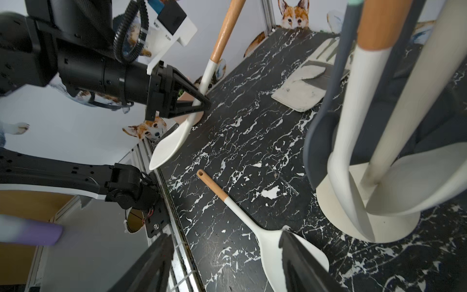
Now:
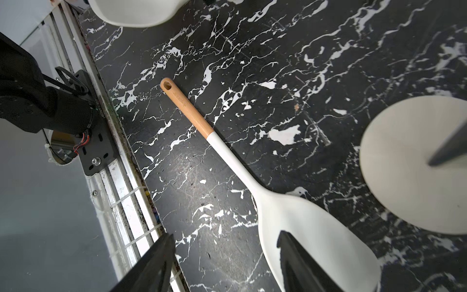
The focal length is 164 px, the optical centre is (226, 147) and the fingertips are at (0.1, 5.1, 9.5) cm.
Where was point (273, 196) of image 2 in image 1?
[269, 232]
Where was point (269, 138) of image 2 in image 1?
[262, 196]
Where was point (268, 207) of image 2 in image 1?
[266, 241]
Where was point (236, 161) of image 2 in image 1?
[243, 213]
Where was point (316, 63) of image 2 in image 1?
[282, 150]
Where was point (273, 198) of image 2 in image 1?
[269, 234]
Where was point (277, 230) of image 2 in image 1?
[274, 257]
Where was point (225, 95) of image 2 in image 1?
[233, 174]
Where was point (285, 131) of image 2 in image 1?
[271, 190]
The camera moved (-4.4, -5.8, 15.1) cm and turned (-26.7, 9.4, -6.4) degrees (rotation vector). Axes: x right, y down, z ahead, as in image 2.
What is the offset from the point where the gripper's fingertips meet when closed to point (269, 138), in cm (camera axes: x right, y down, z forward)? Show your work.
Match in image 1: (262, 196)
Lens distortion: small
Without the rotation = (262, 196) rotated by (26.7, -9.4, 6.4) degrees = (232, 120)
Parallax in x = 232 - 269 = -37 px
Pixels from centre = 232 - 226 = 6 px
Depth = (focal length * move right - pixels from centre * move ahead) / parallax = (164 * (-4.4) - 6 * 15.1) / (-37) = (-721.6 - 90.6) / (-37) = -812.2 / (-37) = 22.0 cm
Right of the camera = (x - centre x) * depth / focal length = (269 - 226) * 22.0 / 164 = 5.8 cm
Down from the camera = (y - centre y) * depth / focal length = (138 - 147) * 22.0 / 164 = -1.2 cm
From the fingertips = (right, down, depth) - fingertips = (5.8, -1.2, 22.0) - (0.1, 5.1, 9.5) = (5.7, -6.3, 12.5) cm
Between the fingers? no
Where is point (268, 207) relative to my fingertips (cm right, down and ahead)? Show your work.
Match in image 1: (266, 241)
Lens distortion: small, but non-square pixels can throw off triangulation
Depth by eye ~ 20.3 cm
Right of the camera ~ 5.3 cm
Down from the camera ~ 6.9 cm
From the fingertips = (right, down, depth) - fingertips = (5.3, 6.9, 20.3) - (0.1, 5.1, 9.5) = (5.2, 1.8, 10.8) cm
Between the fingers? no
